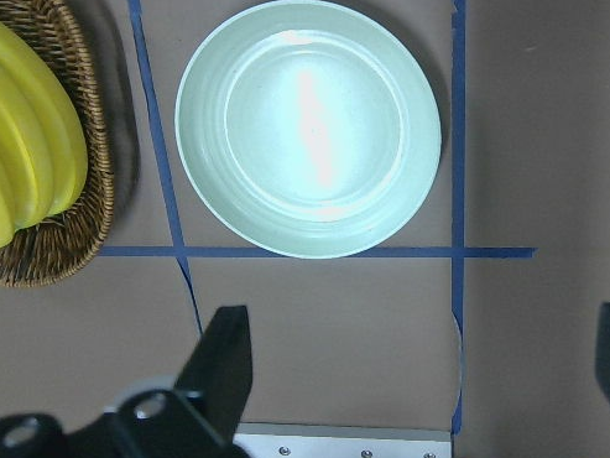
1. Checking alignment with the plate at (309, 121): does the arm go left or right?
(A) left
(B) right
A
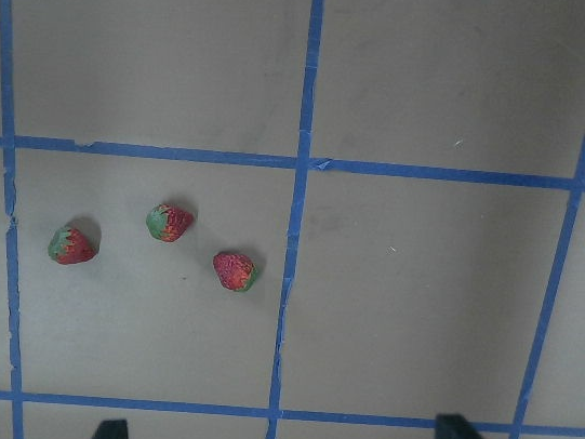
2. Checking alignment with the strawberry at (237, 273): does the arm go left or right?
(A) left
(B) right
A
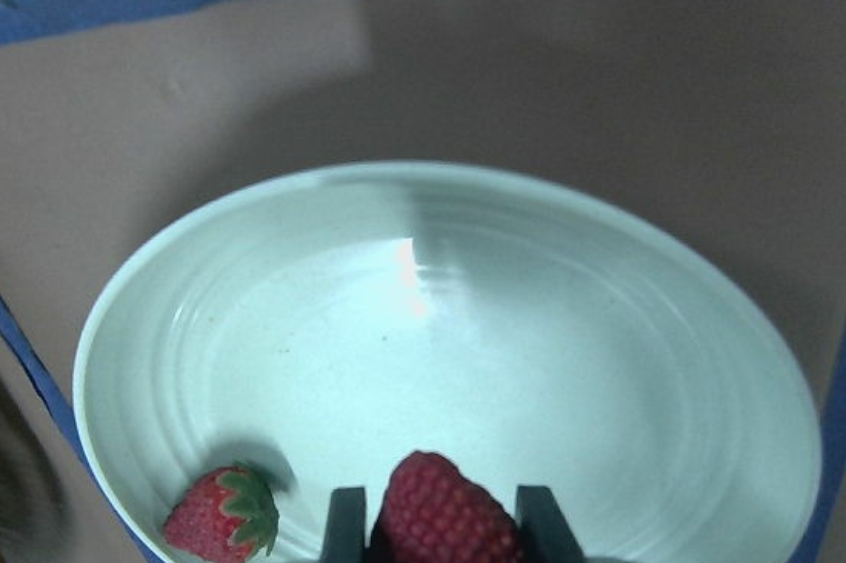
3. Checking alignment with the plate at (337, 320): does the arm go left or right?
(A) left
(B) right
A
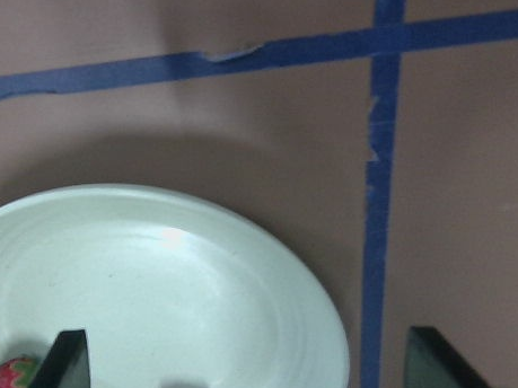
4. Checking alignment with the plate at (196, 309): does the arm go left or right?
(A) left
(B) right
A
